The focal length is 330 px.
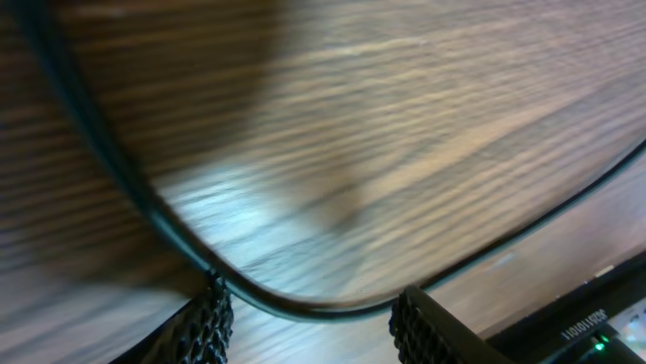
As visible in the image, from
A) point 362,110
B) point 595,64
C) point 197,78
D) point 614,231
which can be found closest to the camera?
point 197,78

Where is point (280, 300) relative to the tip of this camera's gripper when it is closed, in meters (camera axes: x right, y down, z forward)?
(-0.014, 0.006, 0.017)

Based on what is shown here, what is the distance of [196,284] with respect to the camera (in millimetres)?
92

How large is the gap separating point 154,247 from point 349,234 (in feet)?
0.189

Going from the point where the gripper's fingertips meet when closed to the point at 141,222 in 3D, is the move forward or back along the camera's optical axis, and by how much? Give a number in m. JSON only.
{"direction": "back", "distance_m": 0.020}

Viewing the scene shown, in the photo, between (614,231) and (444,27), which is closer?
(444,27)

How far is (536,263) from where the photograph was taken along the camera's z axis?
0.196 metres

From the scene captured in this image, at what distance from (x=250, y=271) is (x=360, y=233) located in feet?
0.124

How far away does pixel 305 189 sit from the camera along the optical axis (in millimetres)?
90

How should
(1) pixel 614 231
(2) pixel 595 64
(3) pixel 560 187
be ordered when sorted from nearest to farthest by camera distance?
1. (2) pixel 595 64
2. (3) pixel 560 187
3. (1) pixel 614 231

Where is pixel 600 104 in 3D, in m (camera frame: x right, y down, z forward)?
(0.111, -0.030, 0.128)

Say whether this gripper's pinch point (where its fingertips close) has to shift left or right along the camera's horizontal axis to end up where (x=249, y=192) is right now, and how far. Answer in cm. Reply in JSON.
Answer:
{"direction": "left", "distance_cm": 1.8}

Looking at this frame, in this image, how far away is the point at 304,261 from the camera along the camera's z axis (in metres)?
0.106

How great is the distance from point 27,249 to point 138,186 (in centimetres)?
2.6

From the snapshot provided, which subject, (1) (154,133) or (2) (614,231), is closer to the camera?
(1) (154,133)

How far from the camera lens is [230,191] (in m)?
0.080

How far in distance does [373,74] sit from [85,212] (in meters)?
0.071

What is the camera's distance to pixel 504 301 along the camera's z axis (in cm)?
21.0

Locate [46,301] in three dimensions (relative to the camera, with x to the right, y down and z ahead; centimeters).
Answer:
(-6.4, 2.8, 7.6)

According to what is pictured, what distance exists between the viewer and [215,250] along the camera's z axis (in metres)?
0.088

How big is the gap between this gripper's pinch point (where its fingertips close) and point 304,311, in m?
0.031

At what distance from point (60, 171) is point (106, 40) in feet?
0.089

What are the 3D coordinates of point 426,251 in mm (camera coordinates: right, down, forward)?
(44, 29, 135)

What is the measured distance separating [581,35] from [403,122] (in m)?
0.067

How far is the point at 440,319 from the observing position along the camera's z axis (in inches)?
2.82

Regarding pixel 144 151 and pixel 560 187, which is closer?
pixel 144 151

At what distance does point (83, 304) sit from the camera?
0.265 ft
